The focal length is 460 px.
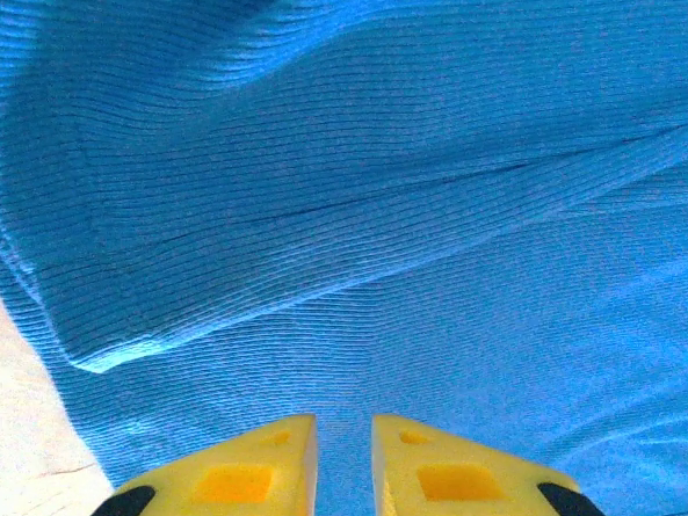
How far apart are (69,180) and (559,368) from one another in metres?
0.157

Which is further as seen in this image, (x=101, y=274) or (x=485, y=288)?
(x=485, y=288)

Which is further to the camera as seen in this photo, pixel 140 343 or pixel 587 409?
pixel 587 409

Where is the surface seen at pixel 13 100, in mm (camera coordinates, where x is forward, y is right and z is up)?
(80, -58, 28)

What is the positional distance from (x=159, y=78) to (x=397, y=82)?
0.155 ft

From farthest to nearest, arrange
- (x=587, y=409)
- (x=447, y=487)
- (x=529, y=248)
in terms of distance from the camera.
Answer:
(x=587, y=409) > (x=529, y=248) > (x=447, y=487)

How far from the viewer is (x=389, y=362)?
139mm

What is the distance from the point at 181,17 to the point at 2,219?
0.052m

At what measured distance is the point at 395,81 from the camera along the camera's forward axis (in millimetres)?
96

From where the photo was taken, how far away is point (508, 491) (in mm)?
62

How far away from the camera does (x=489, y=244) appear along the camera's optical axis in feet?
0.406

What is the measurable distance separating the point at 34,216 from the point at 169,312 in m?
0.033

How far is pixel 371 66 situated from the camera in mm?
94

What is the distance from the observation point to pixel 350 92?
0.095m

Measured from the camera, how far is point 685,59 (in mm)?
106

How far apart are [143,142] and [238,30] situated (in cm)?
2.9

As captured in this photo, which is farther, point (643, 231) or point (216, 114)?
point (643, 231)

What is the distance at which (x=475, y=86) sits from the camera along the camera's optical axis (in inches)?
3.94

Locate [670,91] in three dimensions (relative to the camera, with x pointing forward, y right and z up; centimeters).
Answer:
(11.0, 7.9, 4.0)

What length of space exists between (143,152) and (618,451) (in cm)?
23.1

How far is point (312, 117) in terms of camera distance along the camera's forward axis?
96 mm

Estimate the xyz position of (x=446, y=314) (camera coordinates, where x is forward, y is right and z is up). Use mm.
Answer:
(134, 30, -17)

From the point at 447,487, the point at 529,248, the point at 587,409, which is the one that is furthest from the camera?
the point at 587,409
